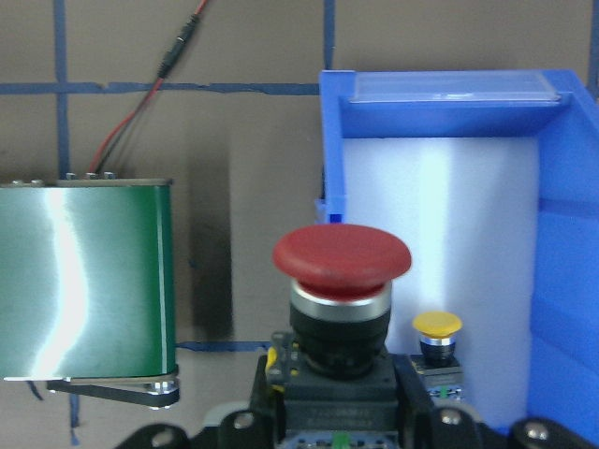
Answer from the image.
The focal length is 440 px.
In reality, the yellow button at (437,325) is 0.038 m wide.
